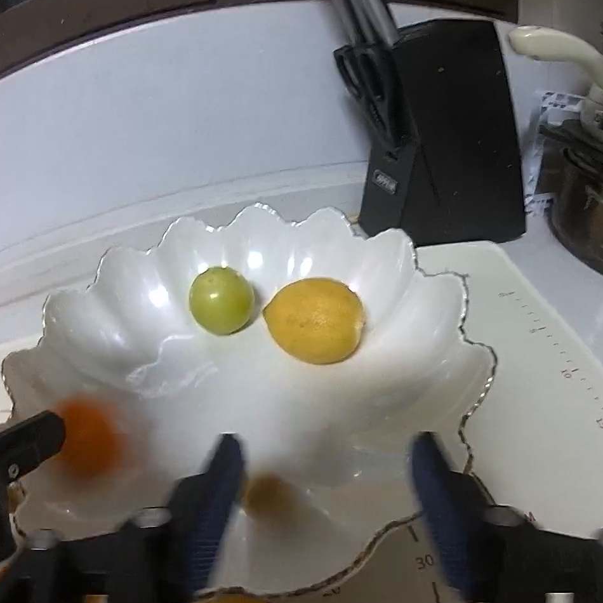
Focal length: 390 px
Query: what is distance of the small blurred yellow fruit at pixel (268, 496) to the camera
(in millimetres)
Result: I'd estimate 197 millimetres.
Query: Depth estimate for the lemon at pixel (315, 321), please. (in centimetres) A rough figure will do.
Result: I'd say 23 centimetres.
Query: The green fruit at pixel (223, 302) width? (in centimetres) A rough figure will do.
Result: 5 centimetres
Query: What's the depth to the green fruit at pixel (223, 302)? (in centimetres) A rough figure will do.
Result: About 26 centimetres.
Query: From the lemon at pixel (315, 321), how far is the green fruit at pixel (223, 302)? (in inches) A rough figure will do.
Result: The distance is about 3 inches.
